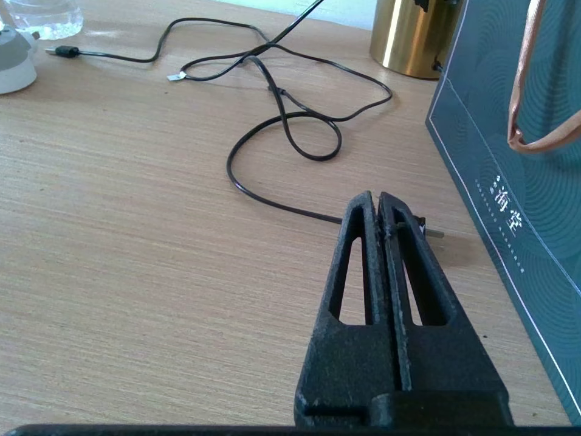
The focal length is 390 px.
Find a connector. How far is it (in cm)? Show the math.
Position in the image: (67, 51)
Edges: (45, 51), (79, 51)
Apparent size = 79 - 45 = 34 px
Physical size ≈ 3.8 cm
Distance = focal length · physical size / apparent size = 390 · 3.8 / 34 = 43.6 cm
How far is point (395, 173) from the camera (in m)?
0.35
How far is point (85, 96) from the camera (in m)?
0.38
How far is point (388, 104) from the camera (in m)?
0.43
